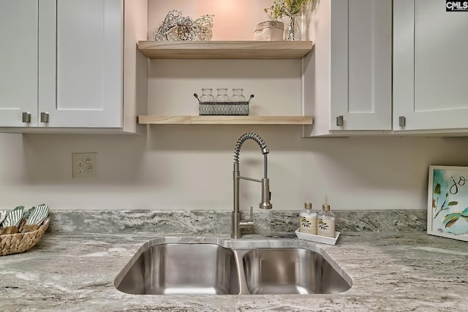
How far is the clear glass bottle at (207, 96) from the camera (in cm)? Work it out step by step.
Endpoints: (199, 97), (214, 97)
Real span ≈ 7.4 cm
Apparent span = 214 − 199 = 15 px
Focal length ≈ 290 px
Depth = focal length × real span / apparent span = 290 × 7.4 / 15 = 143.1 cm
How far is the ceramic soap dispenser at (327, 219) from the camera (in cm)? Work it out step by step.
Endpoints: (326, 195), (326, 237)
Real span ≈ 18.7 cm
Apparent span = 237 − 195 = 42 px
Depth = focal length × real span / apparent span = 290 × 18.7 / 42 = 129.1 cm
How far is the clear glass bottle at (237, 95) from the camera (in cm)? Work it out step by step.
Endpoints: (230, 98), (245, 98)
Real span ≈ 7.4 cm
Apparent span = 245 − 230 = 15 px
Depth = focal length × real span / apparent span = 290 × 7.4 / 15 = 143.1 cm
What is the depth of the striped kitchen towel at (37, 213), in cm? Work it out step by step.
Endpoints: (45, 204), (31, 225)
Real span ≈ 11.8 cm
Apparent span = √((45 − 31)² + (225 − 204)²) = 25 px
Depth = focal length × real span / apparent span = 290 × 11.8 / 25 = 136.9 cm
